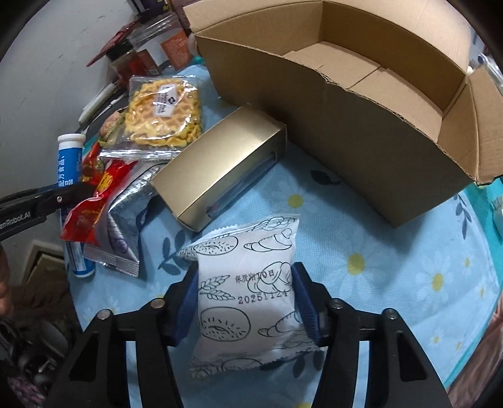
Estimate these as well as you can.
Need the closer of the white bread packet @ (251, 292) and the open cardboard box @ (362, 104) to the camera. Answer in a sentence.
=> Of the white bread packet @ (251, 292) and the open cardboard box @ (362, 104), the one in front from the camera's view is the open cardboard box.
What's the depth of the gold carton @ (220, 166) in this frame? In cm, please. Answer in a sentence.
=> From the lens, the gold carton @ (220, 166) is about 12 centimetres away.
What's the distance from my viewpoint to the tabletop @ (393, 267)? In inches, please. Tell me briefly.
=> From the lens, the tabletop @ (393, 267) is about 4 inches away.
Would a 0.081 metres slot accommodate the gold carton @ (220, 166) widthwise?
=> Yes.
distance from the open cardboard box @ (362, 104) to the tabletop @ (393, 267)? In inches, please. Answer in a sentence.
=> The estimated distance from the tabletop @ (393, 267) to the open cardboard box @ (362, 104) is 5 inches.
